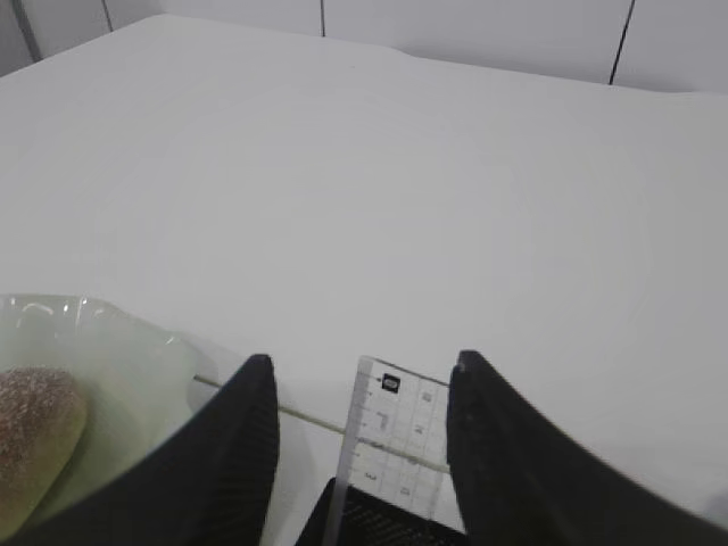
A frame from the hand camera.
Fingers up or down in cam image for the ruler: down
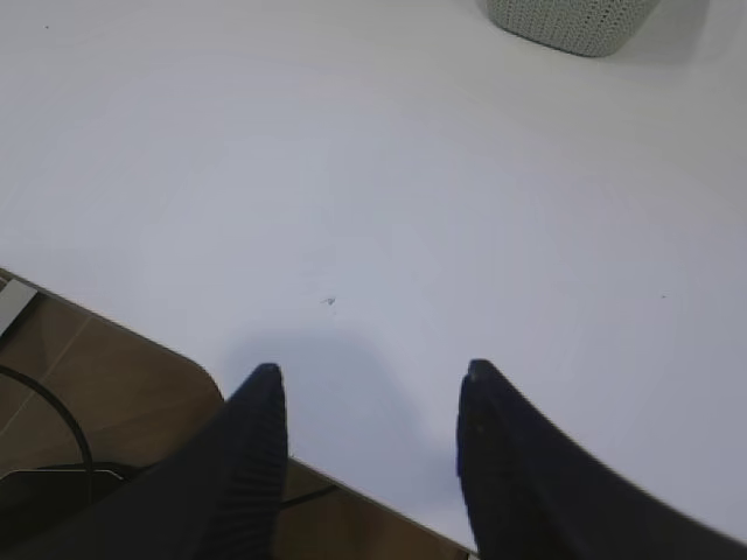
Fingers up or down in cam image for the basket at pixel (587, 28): up
